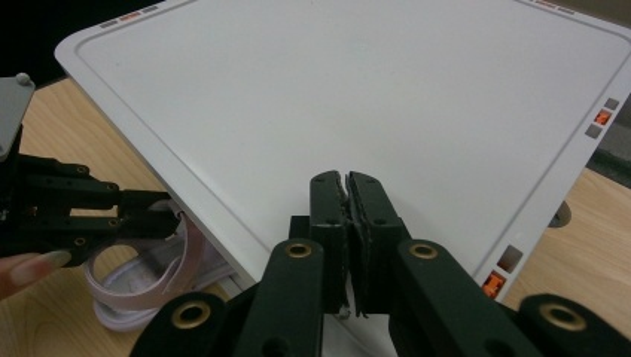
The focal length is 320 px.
Taking depth into account, what's the distance between the sandal located at (140, 293) and pixel (54, 122) (metres)? Tell me briefly.
=> About 0.311 m, straight-line.
What is the distance between the camera and the sandal located at (140, 293) (metres)? Tell me briefly.
=> About 0.199 m from the camera.
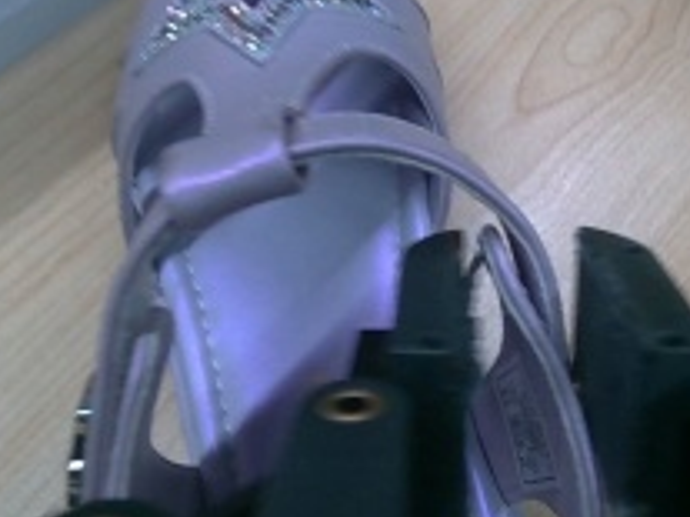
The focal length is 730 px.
Taking depth into account, what's the distance between pixel (641, 438) and pixel (98, 295) (metres)? Tell me briefly.
=> About 0.127 m, straight-line.
What is the distance between the camera and pixel (631, 171) (metres)? Tell me briefly.
=> About 0.165 m from the camera.
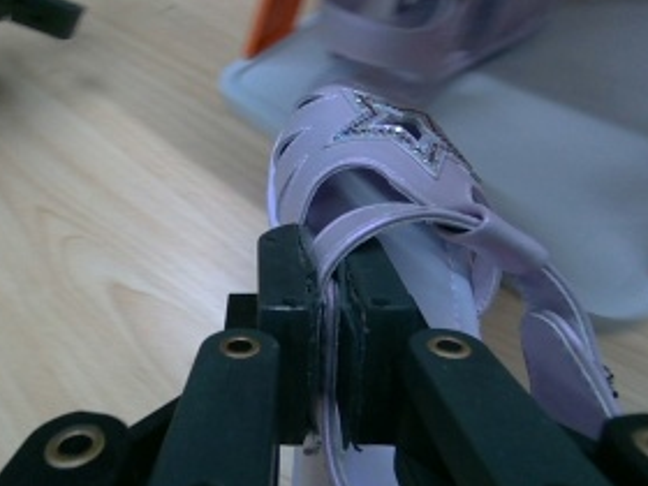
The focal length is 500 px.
Taking depth into account, what's the distance between pixel (392, 320) and pixel (267, 269) (metres)? Tell me briefly.
=> About 0.024 m, straight-line.
What is the distance between the camera and pixel (392, 320) (metres)? Tell me briefly.
=> About 0.078 m from the camera.
